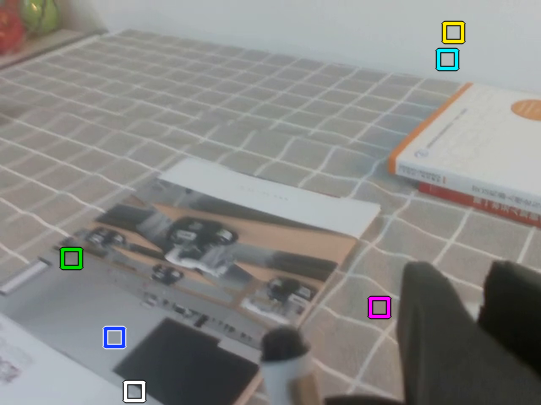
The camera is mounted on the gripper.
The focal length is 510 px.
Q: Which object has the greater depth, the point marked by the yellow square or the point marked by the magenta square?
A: The point marked by the yellow square.
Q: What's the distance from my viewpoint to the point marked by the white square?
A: 30 centimetres.
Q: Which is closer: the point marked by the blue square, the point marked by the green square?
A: The point marked by the blue square.
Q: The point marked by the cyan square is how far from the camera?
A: 66 centimetres.
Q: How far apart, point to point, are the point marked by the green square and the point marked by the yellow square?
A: 51 centimetres.
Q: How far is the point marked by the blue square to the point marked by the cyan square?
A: 54 centimetres.
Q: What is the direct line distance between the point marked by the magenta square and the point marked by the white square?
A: 16 centimetres.
